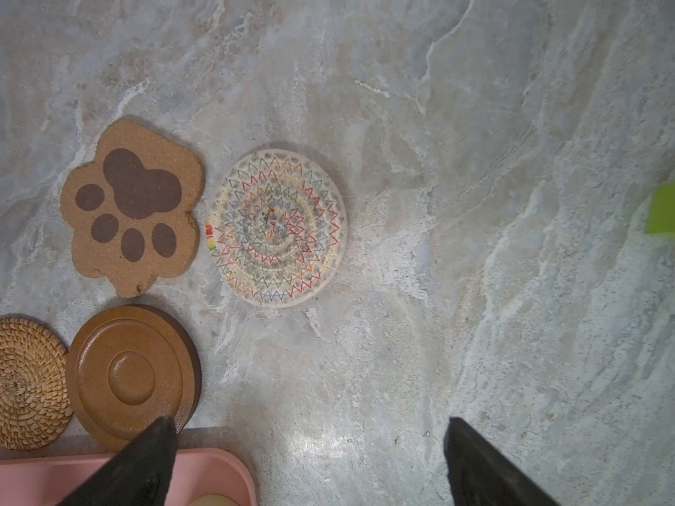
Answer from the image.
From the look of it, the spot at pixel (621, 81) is 21.6 cm from the camera.
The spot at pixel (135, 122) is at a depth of 21.7 cm.
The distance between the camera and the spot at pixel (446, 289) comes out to 21.5 cm.
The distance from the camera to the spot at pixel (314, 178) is 20.8 cm.
